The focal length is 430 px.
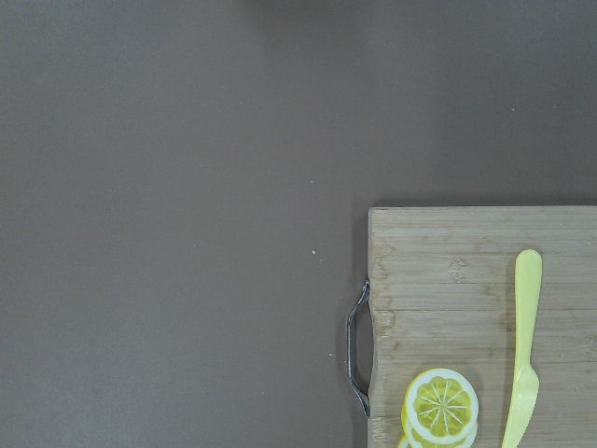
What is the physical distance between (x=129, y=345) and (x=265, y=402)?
0.411ft

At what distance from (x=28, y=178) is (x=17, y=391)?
0.181 m

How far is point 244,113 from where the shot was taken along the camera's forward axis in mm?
362

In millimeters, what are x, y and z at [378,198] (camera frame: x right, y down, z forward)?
(67, -24, 367)

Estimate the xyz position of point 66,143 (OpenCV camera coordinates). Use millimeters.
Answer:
(-192, -69, 359)

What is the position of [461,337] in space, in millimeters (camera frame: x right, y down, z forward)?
(133, 91, 356)

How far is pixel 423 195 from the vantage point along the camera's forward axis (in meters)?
0.368

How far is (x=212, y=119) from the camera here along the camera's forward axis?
0.361 m

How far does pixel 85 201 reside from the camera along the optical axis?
0.361m

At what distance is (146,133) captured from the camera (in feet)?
1.182

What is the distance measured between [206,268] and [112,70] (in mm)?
181

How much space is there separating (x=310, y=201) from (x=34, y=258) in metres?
0.236

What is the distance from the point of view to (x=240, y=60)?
0.360 meters

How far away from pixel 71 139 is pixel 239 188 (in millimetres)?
144

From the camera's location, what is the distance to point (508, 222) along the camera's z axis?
1.167 ft

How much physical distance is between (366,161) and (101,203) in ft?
0.736

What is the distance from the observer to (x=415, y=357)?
355mm

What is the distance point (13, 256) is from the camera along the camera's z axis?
362 mm
